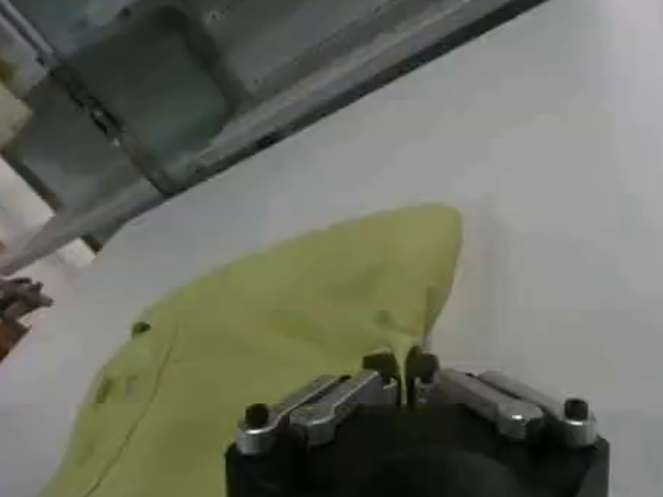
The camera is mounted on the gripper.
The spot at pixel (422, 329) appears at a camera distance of 234 mm.
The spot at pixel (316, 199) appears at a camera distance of 435 mm.
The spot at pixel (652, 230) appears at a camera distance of 194 mm.
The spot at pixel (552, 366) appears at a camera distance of 177 mm.
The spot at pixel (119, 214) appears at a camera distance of 1417 mm.
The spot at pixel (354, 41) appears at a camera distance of 1158 mm.
